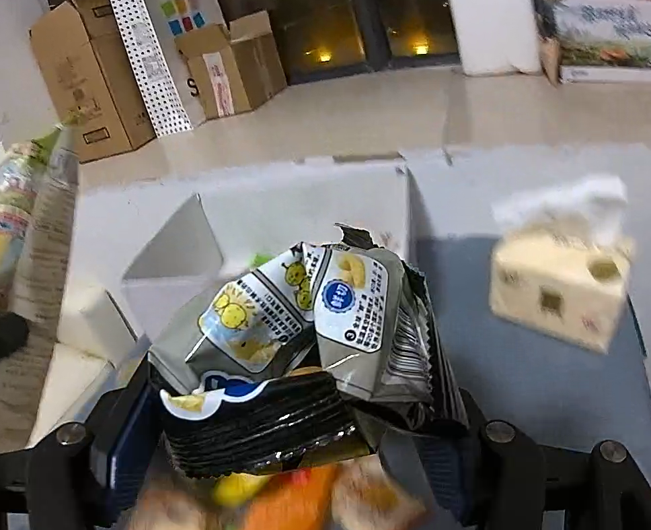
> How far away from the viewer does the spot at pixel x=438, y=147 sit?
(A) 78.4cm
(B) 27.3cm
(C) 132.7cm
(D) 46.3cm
D
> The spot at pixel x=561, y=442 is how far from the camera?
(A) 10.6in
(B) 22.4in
A
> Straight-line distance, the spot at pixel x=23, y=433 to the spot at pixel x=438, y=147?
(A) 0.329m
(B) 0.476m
B
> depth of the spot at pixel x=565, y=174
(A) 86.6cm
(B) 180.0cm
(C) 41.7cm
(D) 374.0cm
C
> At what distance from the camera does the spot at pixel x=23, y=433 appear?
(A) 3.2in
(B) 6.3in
B
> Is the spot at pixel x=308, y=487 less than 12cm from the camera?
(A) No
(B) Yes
A
